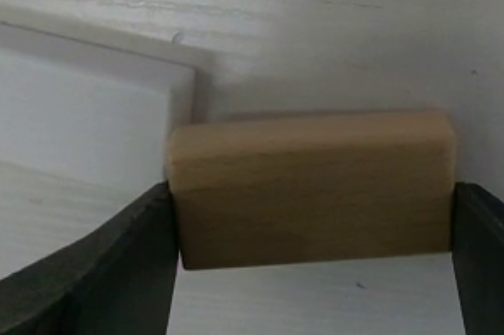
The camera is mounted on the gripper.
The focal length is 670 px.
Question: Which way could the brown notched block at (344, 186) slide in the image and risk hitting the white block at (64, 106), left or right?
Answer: Left

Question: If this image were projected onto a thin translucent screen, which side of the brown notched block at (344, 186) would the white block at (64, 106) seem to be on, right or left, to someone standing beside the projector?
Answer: Left

